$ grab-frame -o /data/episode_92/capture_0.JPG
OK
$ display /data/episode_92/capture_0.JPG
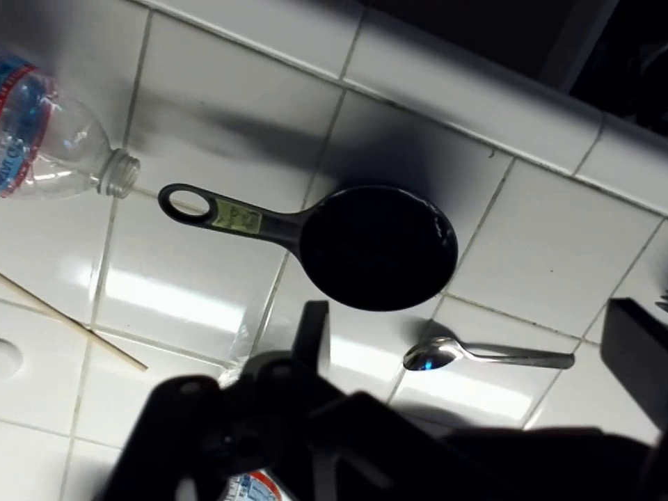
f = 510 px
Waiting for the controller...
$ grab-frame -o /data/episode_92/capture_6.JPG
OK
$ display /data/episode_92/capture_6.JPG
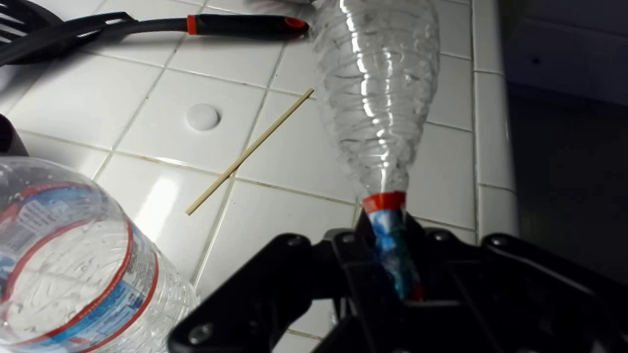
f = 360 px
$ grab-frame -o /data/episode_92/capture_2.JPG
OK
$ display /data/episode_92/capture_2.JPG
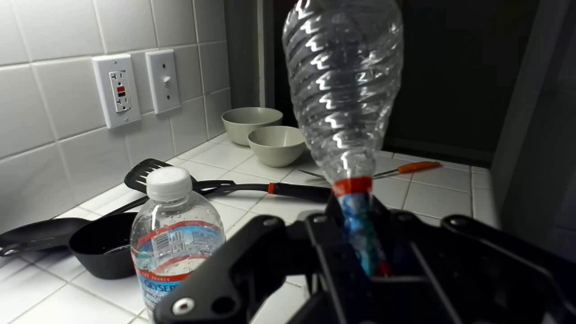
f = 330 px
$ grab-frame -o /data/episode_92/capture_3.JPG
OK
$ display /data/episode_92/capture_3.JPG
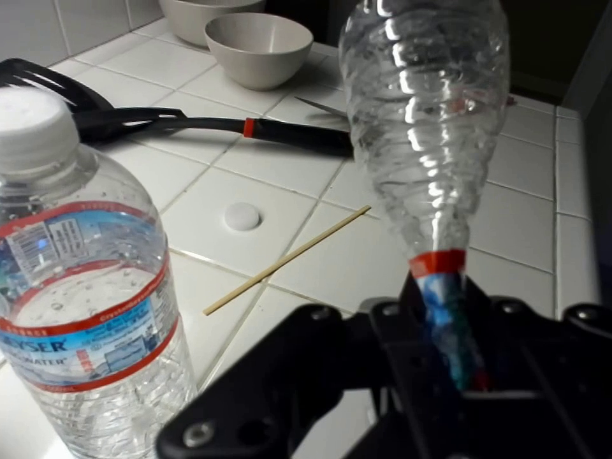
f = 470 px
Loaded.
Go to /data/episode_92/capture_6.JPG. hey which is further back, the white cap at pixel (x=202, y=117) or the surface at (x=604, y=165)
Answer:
surface at (x=604, y=165)
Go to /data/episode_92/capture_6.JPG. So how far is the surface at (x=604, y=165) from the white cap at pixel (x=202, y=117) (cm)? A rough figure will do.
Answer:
172
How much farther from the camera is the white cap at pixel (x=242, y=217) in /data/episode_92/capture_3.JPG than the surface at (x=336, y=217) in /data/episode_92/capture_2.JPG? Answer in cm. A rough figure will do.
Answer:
28
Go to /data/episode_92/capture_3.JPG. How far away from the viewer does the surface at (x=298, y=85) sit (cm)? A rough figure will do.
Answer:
63
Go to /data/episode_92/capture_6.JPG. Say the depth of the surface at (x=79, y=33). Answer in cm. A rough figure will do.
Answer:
39
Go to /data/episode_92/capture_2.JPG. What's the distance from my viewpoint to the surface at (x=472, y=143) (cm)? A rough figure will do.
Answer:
199
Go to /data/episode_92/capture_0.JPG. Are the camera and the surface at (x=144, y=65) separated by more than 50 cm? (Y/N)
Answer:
N
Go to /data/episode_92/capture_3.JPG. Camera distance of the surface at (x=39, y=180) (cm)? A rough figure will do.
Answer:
15
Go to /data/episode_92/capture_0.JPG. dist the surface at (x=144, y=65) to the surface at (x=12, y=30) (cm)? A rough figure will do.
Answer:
7
